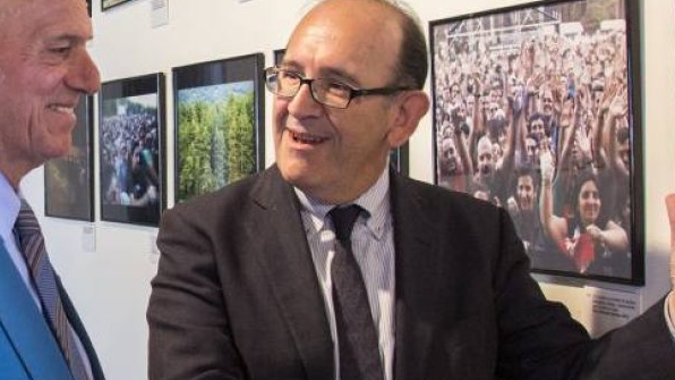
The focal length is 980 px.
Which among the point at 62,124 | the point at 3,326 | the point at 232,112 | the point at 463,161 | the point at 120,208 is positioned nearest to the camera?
the point at 3,326

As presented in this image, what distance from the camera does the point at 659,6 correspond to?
1.70 m

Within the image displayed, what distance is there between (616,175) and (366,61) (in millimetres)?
504

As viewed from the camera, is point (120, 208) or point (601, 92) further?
point (120, 208)

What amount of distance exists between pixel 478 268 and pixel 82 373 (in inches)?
27.4

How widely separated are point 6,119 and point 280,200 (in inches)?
18.5

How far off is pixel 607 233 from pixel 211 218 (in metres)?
0.73

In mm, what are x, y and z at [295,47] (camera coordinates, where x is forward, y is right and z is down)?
(1770, -73, -253)

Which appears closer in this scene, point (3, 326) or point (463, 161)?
point (3, 326)

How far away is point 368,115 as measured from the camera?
1738mm

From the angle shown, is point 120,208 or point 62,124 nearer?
point 62,124

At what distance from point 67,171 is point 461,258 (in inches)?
119

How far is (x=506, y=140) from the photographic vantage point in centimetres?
201

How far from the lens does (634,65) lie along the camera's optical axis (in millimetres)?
1720

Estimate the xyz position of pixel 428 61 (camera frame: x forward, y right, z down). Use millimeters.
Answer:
(2146, 201, -279)

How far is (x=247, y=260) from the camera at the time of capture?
169 cm

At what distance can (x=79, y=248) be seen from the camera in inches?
169

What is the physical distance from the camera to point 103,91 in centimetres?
411

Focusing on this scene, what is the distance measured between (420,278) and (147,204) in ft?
6.84

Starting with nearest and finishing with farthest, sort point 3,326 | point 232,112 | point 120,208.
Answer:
point 3,326, point 232,112, point 120,208

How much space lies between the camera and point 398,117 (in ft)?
5.89

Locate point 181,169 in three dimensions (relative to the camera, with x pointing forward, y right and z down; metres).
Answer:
(3.41, -0.53, -0.07)

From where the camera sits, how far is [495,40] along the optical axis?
203 centimetres
